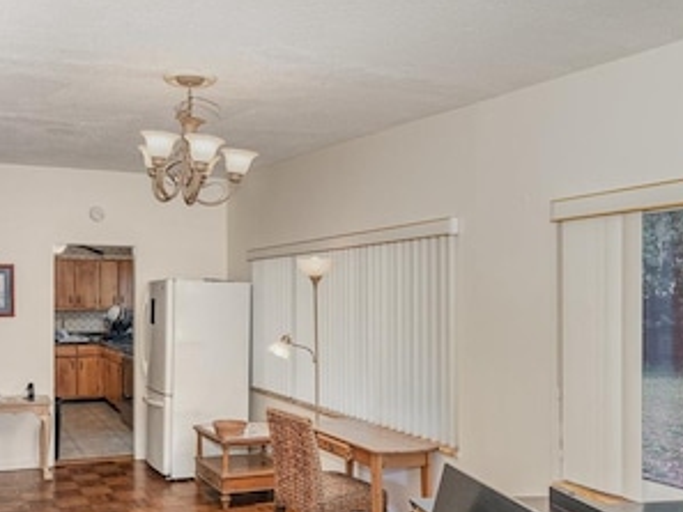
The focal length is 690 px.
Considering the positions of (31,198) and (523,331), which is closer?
(523,331)

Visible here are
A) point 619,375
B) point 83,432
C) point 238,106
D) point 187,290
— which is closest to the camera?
point 619,375

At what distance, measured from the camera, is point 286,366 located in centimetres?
536

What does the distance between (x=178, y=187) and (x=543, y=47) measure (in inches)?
63.7

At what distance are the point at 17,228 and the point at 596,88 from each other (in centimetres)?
420

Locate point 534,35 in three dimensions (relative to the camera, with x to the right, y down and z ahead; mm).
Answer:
(670, -792, 2841)

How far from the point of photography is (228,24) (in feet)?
8.35

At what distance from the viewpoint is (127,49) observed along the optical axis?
2.73 m

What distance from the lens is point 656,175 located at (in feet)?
9.78

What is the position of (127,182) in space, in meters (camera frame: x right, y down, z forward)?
(-1.83, -0.63, 5.76)

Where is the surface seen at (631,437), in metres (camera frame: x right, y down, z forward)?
(1.16, 0.77, 3.09)

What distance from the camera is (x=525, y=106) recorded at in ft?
11.6

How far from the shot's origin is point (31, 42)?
8.44ft

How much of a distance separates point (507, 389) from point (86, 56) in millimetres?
2464

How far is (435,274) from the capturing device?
13.2 ft

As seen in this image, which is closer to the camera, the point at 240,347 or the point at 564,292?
the point at 564,292

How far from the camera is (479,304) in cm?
372

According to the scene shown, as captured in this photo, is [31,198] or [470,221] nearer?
[470,221]

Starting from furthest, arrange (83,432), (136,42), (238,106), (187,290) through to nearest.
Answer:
1. (83,432)
2. (187,290)
3. (238,106)
4. (136,42)

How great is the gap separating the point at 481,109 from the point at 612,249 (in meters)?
0.99

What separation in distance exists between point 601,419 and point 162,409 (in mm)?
3313

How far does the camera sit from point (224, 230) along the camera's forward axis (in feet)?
20.7

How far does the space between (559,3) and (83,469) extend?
475 cm
